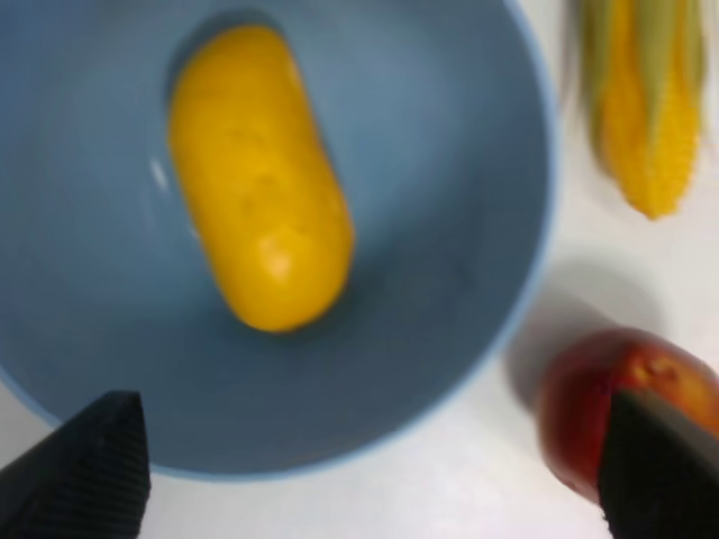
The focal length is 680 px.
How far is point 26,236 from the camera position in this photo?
10.00 inches

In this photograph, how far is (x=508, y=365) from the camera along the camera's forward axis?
1.035 ft

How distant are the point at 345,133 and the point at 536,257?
0.377ft

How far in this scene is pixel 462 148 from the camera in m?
0.261

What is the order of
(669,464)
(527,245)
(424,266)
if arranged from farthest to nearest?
(424,266) → (527,245) → (669,464)

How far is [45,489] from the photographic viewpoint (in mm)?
86

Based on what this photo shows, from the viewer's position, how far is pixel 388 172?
11.50 inches

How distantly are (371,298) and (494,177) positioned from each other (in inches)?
3.04

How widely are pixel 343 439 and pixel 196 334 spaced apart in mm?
88

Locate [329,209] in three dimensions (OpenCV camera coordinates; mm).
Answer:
(-12, -23, 261)

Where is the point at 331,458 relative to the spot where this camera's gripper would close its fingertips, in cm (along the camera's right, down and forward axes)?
(-1.2, 3.2, 10.7)

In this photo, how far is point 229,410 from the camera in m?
0.259

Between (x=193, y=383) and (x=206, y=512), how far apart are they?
9.1 cm

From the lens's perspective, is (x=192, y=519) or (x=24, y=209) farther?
(x=192, y=519)

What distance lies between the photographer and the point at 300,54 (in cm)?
28.5

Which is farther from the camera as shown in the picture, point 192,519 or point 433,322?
point 192,519

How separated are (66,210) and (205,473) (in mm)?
118

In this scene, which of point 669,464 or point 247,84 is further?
point 247,84

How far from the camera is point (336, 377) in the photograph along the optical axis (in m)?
0.264

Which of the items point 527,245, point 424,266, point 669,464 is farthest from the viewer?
point 424,266

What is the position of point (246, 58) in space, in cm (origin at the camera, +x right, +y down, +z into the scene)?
(-4.2, -7.7, 25.0)

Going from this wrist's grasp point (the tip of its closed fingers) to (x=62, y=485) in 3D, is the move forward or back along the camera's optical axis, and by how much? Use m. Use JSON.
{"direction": "back", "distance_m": 0.032}

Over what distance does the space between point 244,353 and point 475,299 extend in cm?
10.4

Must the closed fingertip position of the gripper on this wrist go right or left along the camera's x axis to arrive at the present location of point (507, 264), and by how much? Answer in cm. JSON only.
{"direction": "right", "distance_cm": 4.6}

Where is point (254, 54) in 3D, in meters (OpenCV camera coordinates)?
(-0.039, -0.079, 0.252)

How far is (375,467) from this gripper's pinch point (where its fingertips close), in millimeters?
212

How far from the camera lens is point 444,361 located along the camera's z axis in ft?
0.772
